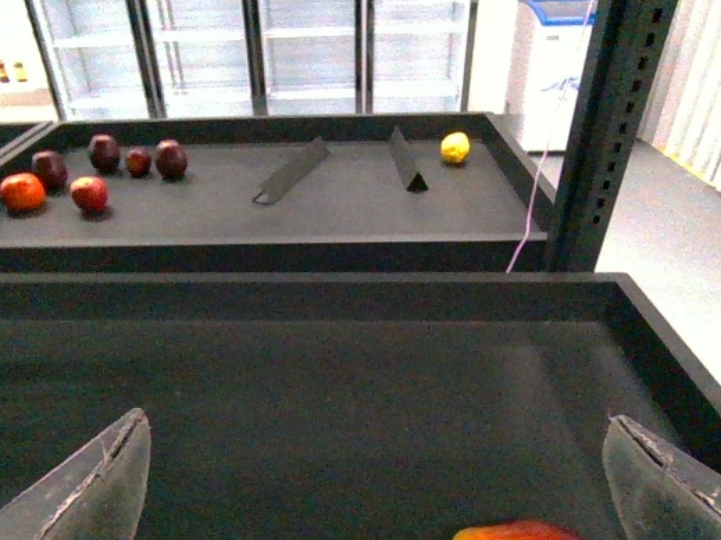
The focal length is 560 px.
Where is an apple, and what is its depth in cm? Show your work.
Pixel: (88, 190)
Edge pixels: (88, 176), (88, 213)
Size in pixels = 213 − 176 = 37 px
Actual size ≈ 7.7 cm
Distance = focal length × actual size / size in pixels = 560 × 7.7 / 37 = 116.5 cm
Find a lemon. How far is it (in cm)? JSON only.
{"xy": [456, 143], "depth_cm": 136.5}
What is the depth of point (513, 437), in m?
0.643
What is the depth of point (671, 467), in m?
0.083
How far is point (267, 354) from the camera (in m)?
0.780
